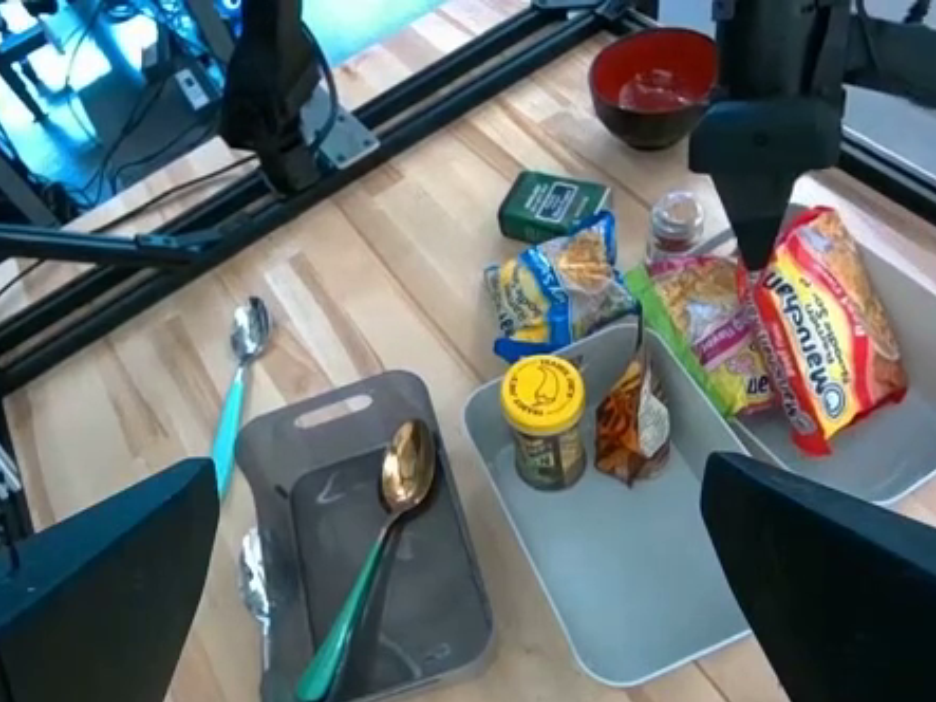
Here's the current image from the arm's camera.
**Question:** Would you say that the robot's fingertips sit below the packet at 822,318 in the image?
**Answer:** Yes.

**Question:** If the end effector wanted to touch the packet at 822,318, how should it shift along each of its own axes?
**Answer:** 23.3 cm right, 5.6 cm down and 29.7 cm forward.

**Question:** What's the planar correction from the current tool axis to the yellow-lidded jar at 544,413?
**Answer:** 6.4 cm right and 10.3 cm down.

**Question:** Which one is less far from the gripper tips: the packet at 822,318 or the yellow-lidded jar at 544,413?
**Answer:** The yellow-lidded jar.

